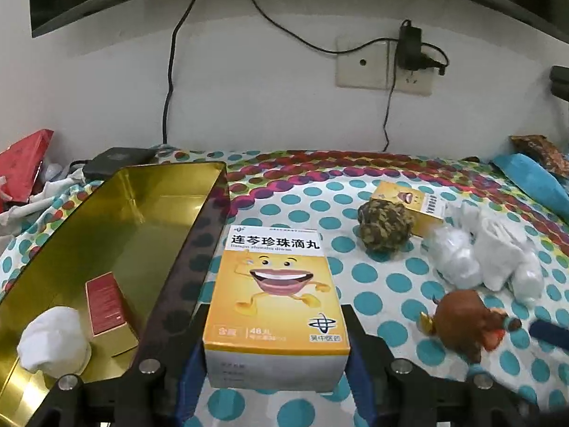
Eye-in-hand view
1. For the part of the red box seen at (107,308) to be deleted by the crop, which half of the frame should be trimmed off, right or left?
Left
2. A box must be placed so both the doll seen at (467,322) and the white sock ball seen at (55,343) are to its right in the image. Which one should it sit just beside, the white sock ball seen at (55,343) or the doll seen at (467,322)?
The white sock ball
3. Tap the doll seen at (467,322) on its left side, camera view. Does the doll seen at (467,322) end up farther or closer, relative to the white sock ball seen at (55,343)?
Farther
